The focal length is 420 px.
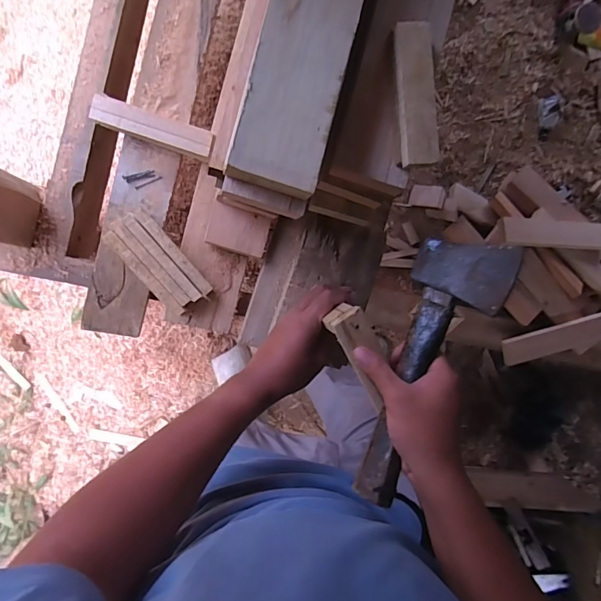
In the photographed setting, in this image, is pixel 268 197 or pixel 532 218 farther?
pixel 532 218

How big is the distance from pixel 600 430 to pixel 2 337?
2.107m

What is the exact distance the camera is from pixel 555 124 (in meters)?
1.401

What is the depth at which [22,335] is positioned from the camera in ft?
4.575

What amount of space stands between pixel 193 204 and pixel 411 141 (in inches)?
12.21

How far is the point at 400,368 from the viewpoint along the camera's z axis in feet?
1.438

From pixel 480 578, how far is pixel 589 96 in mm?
1642

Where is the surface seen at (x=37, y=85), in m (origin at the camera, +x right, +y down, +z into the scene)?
(-0.739, -0.605, 1.168)

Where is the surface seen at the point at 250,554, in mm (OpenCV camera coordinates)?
(-37, 187, 306)

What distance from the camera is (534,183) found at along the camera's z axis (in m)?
1.356

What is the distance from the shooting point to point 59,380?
1447mm

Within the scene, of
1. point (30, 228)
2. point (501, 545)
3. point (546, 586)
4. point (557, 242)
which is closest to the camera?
point (501, 545)

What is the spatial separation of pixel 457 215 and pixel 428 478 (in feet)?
3.584

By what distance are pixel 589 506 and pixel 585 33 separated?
1.435 metres

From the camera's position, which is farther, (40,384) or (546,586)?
(40,384)

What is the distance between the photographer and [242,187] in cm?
38.0

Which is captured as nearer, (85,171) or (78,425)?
(85,171)

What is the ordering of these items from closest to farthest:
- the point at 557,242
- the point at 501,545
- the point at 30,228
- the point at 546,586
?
the point at 501,545 < the point at 30,228 < the point at 546,586 < the point at 557,242

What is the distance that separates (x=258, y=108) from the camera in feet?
1.160

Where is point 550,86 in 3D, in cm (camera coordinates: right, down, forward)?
(82.7, -70.9, 137.3)

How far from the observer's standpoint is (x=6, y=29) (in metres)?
1.459

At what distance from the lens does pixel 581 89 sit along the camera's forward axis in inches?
55.25

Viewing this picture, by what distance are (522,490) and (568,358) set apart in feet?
1.603
